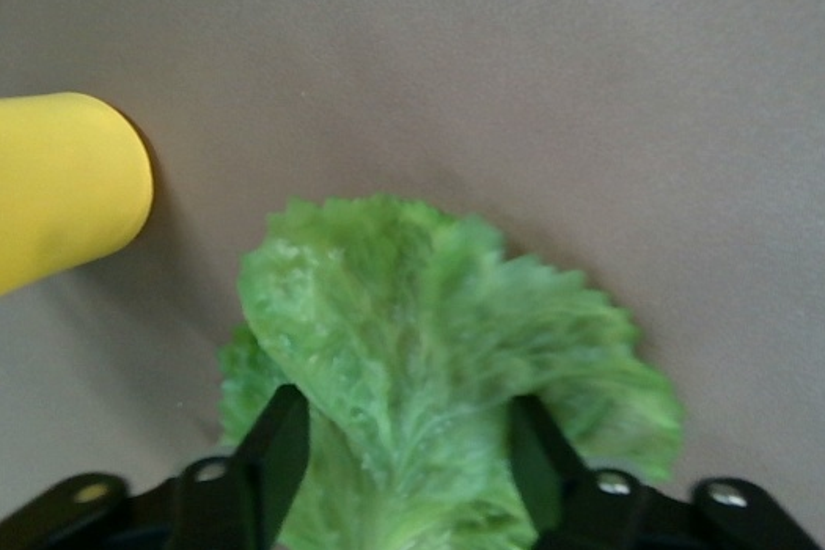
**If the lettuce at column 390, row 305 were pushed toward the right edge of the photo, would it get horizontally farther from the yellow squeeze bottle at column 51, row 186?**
yes

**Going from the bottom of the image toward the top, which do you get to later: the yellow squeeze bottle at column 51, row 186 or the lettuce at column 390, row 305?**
the yellow squeeze bottle

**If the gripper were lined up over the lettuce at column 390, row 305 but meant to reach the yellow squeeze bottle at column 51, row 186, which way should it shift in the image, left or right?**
left

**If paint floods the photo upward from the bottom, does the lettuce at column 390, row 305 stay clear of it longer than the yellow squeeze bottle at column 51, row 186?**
no

